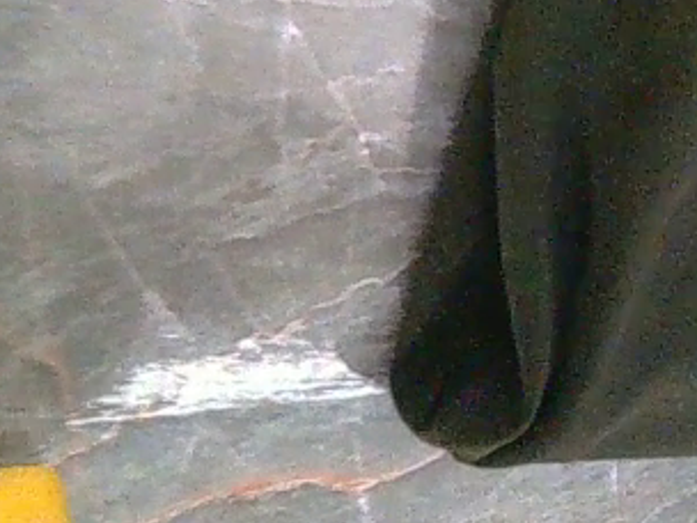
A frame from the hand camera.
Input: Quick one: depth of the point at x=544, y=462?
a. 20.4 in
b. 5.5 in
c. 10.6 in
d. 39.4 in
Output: b.
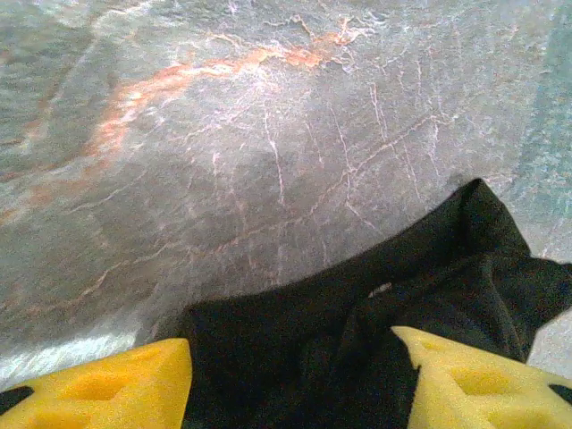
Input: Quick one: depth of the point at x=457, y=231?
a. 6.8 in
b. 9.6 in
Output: a.
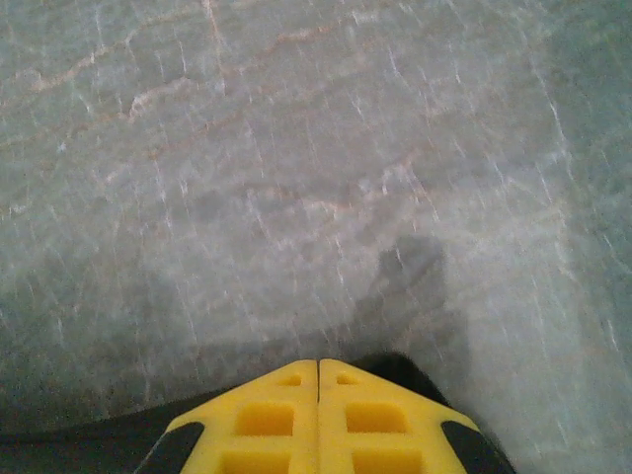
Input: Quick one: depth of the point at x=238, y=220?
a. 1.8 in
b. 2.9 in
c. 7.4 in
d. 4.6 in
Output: c.
